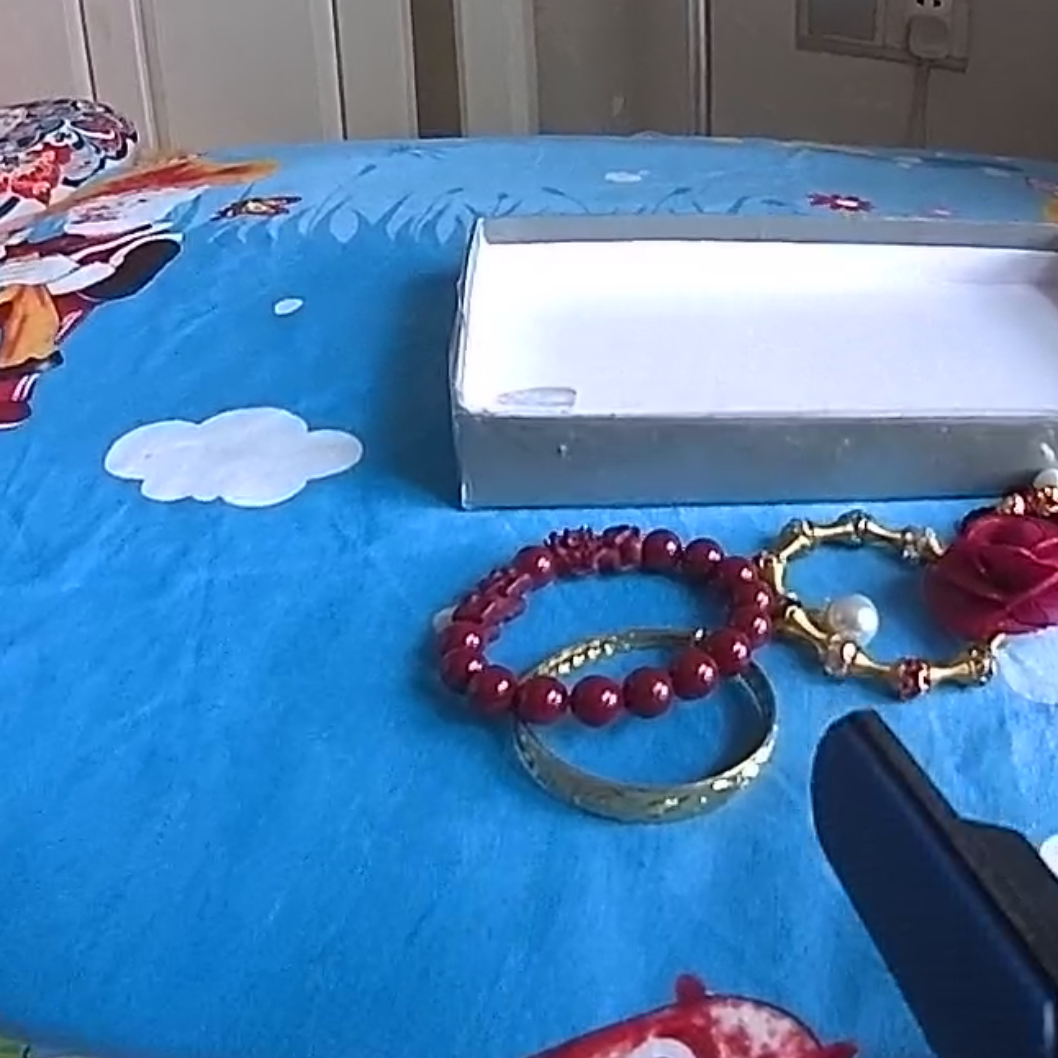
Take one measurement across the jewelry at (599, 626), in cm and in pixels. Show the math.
Actual span: about 8.1 cm
Edge pixels: (441, 626), (772, 626)
Span in the image = 772 - 441 = 331 px
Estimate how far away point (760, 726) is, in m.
0.22
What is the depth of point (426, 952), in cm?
17.9
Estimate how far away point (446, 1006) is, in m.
0.17
